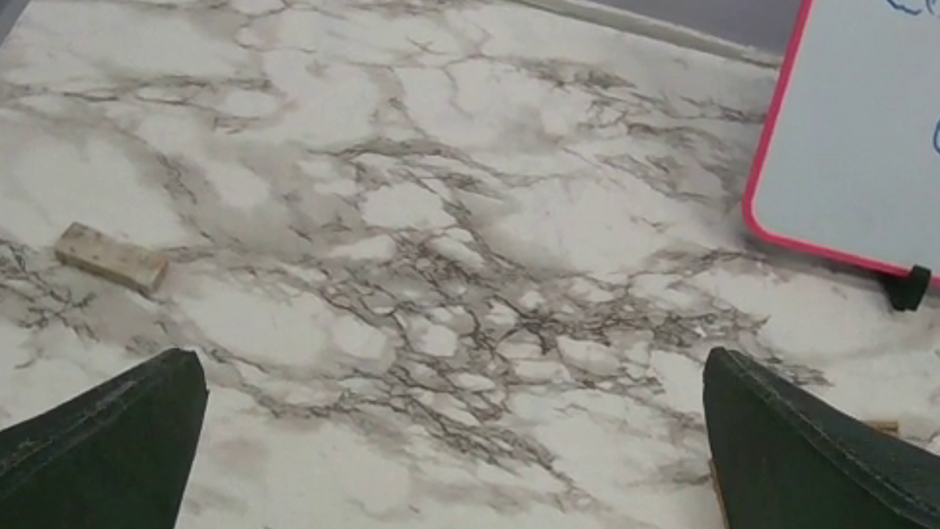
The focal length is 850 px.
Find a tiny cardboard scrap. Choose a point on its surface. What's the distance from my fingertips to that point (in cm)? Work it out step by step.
Where the fingertips would meet: at (451, 367), depth ≈ 14.9 cm
Tiny cardboard scrap: at (104, 255), depth ≈ 44.5 cm
Forward = object depth - fingertip depth = 44.5 - 14.9 = 29.6 cm
Right of the fingertips ≈ -19.9 cm
Down from the fingertips ≈ -2.1 cm
Distance = sqrt(forward^2 + right^2 + down^2) = sqrt(29.6^2 + (-19.9)^2 + (-2.1)^2) = 35.7 cm
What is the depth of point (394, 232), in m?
0.517
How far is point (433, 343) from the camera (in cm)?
47.5
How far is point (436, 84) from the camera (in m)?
0.612
